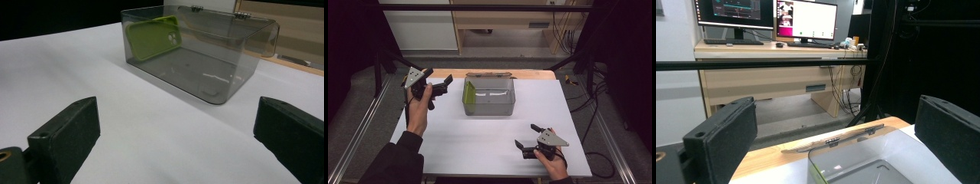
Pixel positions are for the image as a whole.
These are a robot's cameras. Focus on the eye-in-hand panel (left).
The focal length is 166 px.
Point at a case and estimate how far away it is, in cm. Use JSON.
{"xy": [152, 37], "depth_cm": 26.7}
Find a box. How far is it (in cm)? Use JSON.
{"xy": [213, 73], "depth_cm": 22.2}
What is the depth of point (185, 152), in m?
0.179
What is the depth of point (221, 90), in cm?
23.3
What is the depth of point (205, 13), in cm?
36.0
